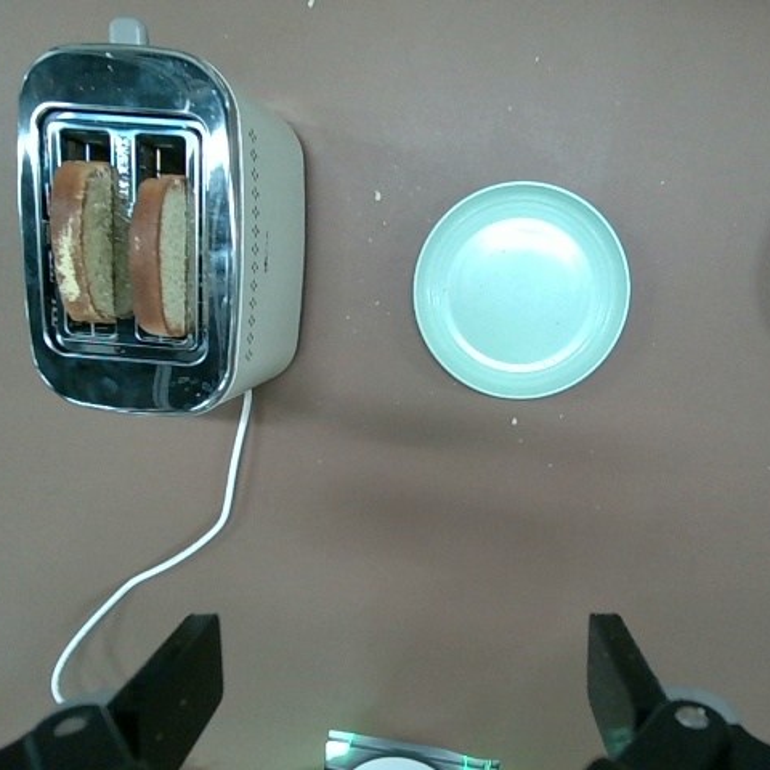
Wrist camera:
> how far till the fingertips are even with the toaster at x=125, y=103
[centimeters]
about 26.1 cm
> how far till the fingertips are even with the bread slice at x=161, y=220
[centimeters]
about 23.1 cm
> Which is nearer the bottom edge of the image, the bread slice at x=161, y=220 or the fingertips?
the fingertips
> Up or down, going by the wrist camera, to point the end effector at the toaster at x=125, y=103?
up
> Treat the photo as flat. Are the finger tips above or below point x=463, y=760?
above
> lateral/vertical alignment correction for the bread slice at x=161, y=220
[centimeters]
16.6 cm left, 14.8 cm up
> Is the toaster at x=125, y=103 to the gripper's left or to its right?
left
